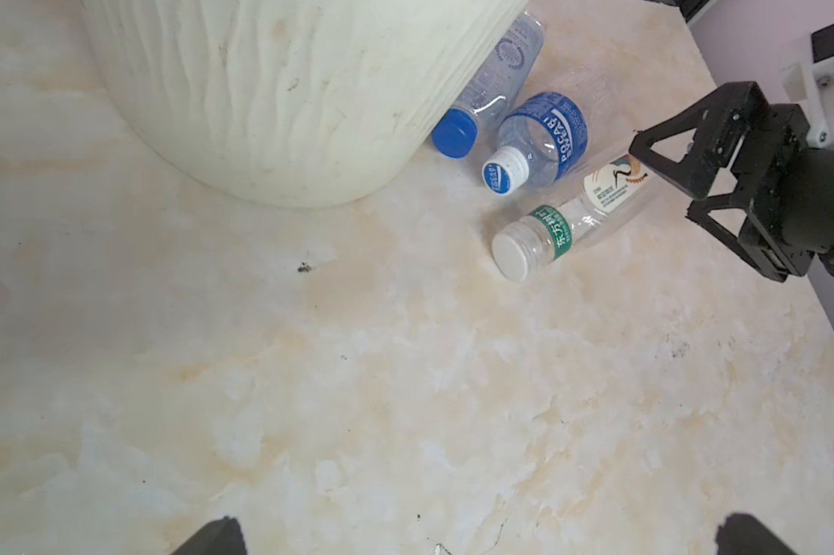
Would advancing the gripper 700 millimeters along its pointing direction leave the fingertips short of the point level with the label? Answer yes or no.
No.
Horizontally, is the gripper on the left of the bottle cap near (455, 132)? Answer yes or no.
No.
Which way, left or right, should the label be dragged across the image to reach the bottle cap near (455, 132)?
Left.
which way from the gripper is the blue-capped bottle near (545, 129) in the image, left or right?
Right.
